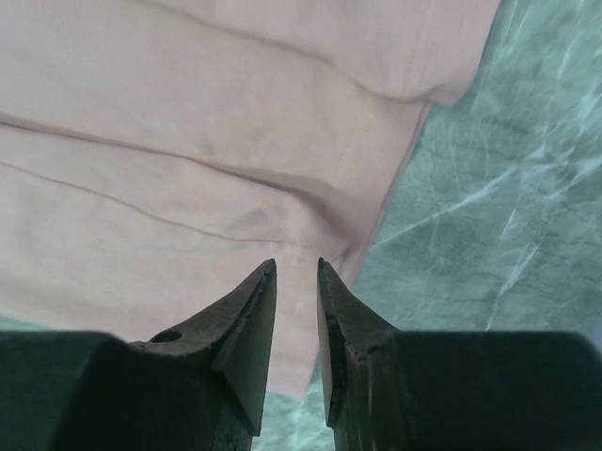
- how much left or right till im lined up with the pink cloth @ (x=189, y=141)
- left by 52 mm
- What distance along the pointing axis separates the jaws from the pink cloth @ (x=189, y=141)?
- 61 mm
